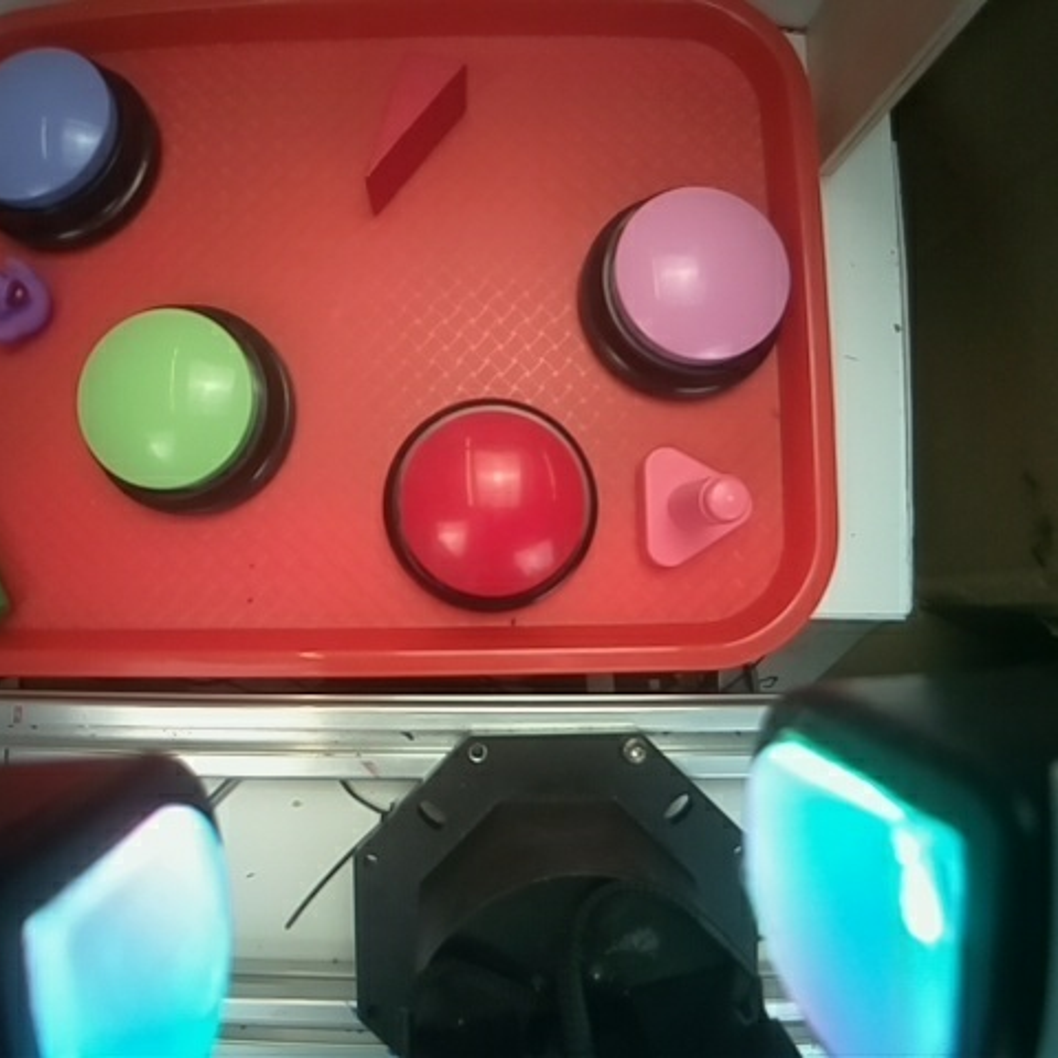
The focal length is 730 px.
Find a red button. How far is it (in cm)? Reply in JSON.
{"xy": [490, 499], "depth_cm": 27.1}
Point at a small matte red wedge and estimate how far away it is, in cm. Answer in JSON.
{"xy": [415, 128], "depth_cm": 28.9}
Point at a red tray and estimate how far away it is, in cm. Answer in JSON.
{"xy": [378, 631], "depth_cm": 29.7}
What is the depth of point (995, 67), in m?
0.29
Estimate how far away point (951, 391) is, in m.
0.35
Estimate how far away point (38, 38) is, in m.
0.31
